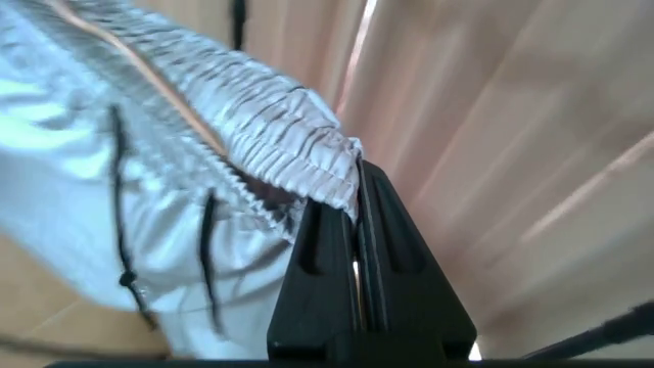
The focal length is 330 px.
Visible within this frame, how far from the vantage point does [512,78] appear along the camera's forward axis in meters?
0.547

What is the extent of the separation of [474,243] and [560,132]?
37.4 cm

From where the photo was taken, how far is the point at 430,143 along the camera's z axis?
719mm

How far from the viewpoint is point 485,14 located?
1.653ft

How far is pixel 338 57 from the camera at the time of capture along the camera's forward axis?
68.7cm

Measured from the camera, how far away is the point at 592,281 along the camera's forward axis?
2.344 ft

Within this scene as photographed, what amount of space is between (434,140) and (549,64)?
24.7 cm

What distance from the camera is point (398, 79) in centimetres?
65.5

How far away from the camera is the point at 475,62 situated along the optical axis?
560 millimetres

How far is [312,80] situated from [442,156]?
1.119 ft

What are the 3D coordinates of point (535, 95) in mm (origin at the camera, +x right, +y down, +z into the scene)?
(355, -148, 547)

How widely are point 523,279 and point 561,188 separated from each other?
30.7 cm

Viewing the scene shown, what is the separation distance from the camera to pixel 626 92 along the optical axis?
0.480 metres

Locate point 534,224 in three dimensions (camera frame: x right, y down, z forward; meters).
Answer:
(0.458, 0.086, 0.712)

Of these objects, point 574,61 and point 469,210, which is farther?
point 469,210

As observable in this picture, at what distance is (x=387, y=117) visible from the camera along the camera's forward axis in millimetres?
725

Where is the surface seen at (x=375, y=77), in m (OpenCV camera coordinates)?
(0.108, -0.219, 0.678)

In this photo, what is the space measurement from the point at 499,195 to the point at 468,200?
70 millimetres

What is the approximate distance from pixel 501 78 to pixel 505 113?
0.069 m

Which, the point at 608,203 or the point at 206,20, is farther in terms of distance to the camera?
the point at 206,20
